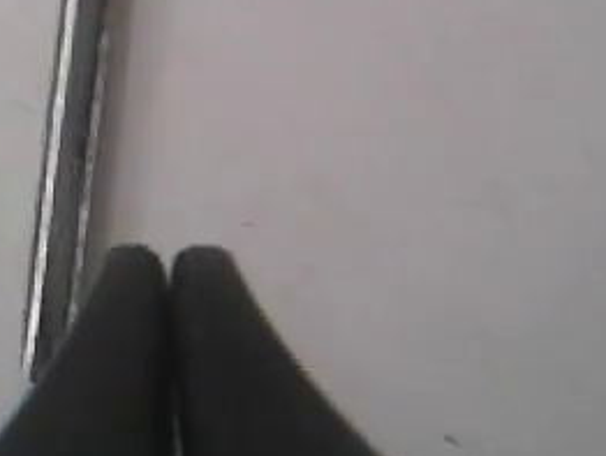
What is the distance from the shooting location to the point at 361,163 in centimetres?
23.3

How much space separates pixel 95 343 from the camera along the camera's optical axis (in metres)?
0.111

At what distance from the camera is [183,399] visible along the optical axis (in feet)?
0.334

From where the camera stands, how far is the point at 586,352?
0.772ft

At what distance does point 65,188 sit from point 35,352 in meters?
0.034

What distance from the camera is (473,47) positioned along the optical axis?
229 millimetres

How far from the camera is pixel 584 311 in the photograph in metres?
0.234

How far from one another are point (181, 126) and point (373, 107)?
0.038m

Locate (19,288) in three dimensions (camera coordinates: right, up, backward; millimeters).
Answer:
(-58, -13, -239)

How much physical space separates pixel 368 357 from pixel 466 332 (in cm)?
1.9

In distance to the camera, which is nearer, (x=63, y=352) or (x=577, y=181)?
(x=63, y=352)

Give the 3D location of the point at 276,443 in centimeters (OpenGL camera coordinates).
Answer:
(-0.2, -1.7, -9.7)

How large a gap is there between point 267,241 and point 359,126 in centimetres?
2.9

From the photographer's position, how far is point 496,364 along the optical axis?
237 millimetres

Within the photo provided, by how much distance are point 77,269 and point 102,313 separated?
0.122m

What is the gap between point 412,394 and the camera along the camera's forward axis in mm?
239

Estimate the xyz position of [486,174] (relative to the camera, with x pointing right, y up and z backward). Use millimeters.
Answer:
(34, 10, -233)

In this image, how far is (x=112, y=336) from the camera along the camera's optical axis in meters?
0.113

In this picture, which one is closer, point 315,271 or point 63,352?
point 63,352

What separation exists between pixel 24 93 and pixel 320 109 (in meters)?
0.060
